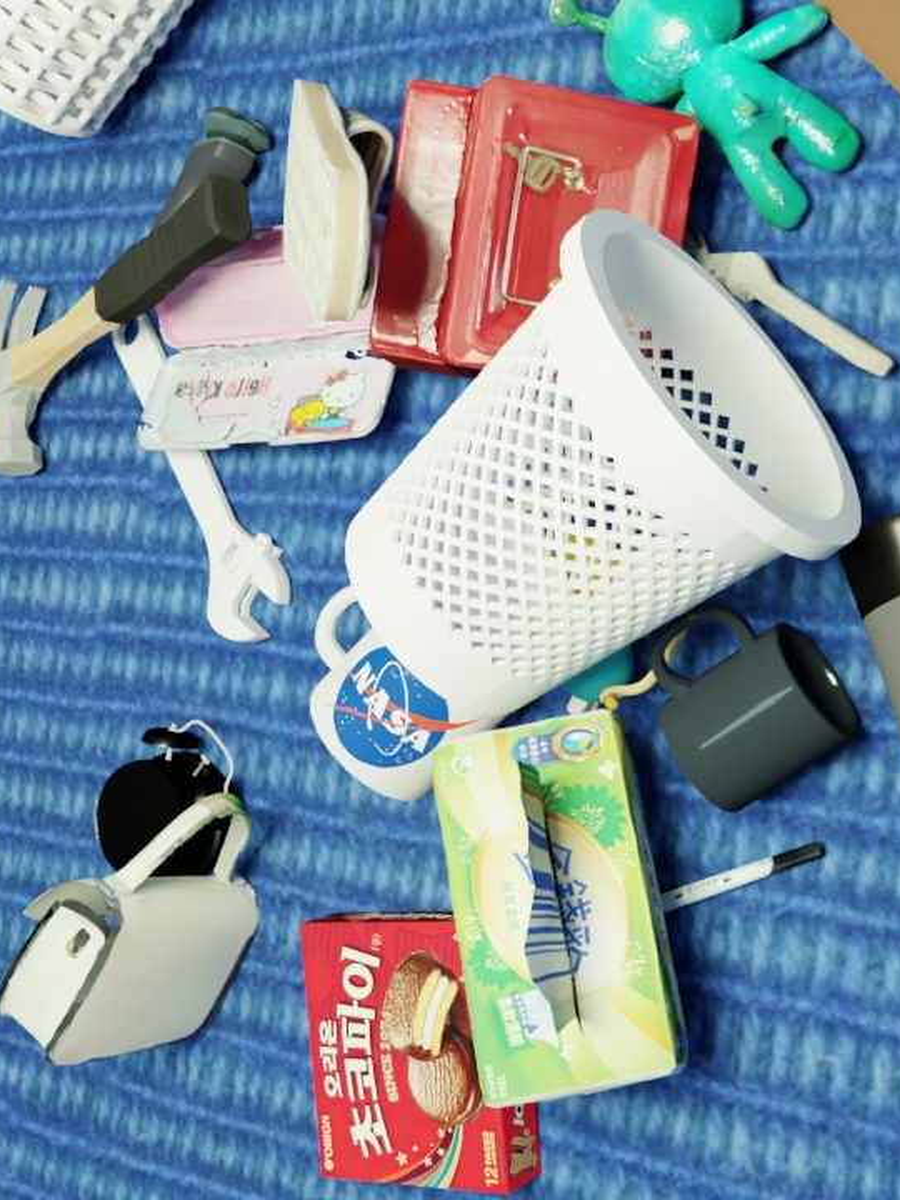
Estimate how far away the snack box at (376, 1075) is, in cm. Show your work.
Edge pixels: (428, 911), (426, 1187)
Real size ≈ 16.4 cm
Size in pixels = √((428 − 426)² + (1187 − 911)²) = 276 px
Focal length ≈ 1530 px
Depth = focal length × real size ÷ size in pixels = 1530 × 16.4 ÷ 276 = 90.9 cm
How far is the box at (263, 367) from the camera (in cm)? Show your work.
Edge pixels: (157, 376), (394, 376)
Real size ≈ 15.5 cm
Size in pixels = 394 − 157 = 237 px
Depth = focal length × real size ÷ size in pixels = 1530 × 15.5 ÷ 237 = 100.1 cm
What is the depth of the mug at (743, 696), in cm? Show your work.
Edge pixels: (690, 612), (793, 777)
Real size ≈ 10.2 cm
Size in pixels = √((793 − 690)² + (777 − 612)²) = 195 px
Depth = focal length × real size ÷ size in pixels = 1530 × 10.2 ÷ 195 = 80.0 cm
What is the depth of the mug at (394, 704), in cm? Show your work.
Edge pixels: (332, 596), (493, 728)
Real size ≈ 12.2 cm
Size in pixels = √((493 − 332)² + (728 − 596)²) = 208 px
Depth = focal length × real size ÷ size in pixels = 1530 × 12.2 ÷ 208 = 89.7 cm
